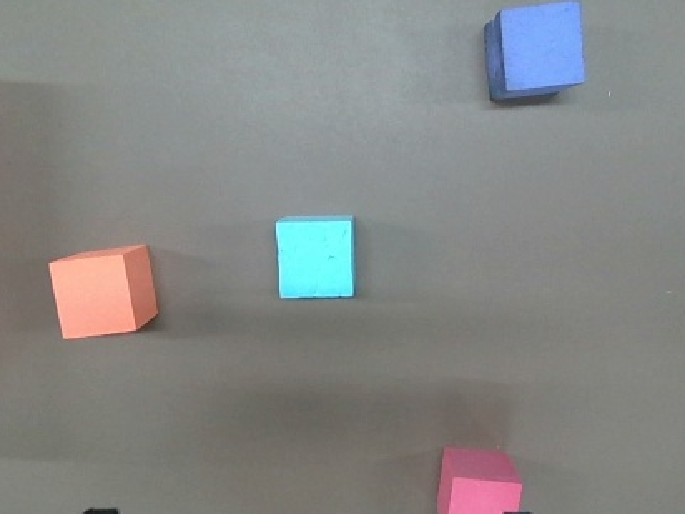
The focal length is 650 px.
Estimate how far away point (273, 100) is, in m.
0.535
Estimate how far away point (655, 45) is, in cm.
52.6
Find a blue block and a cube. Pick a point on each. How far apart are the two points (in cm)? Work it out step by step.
Blue block: pixel (318, 268), depth: about 49.8 cm
Cube: pixel (103, 288), depth: about 50.1 cm
Difference across the image: about 16.8 cm
Depth difference = 50.1 - 49.8 = 0.3 cm
Straight-line distance = sqrt(difference across the image^2 + depth difference^2) = sqrt(16.8^2 + 0.3^2) = 16.8 cm
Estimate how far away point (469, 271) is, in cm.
56.0
